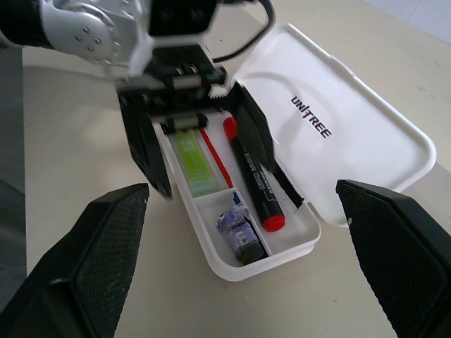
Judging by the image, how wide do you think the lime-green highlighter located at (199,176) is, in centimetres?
About 1.9 cm.

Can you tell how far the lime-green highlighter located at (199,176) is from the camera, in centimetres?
I'd estimate 19.6 cm.

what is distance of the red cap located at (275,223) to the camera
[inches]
Looks like 7.4 in.

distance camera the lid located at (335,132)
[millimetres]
Approximately 187 mm.

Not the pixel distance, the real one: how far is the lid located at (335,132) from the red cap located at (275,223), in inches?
About 2.9 in apart.

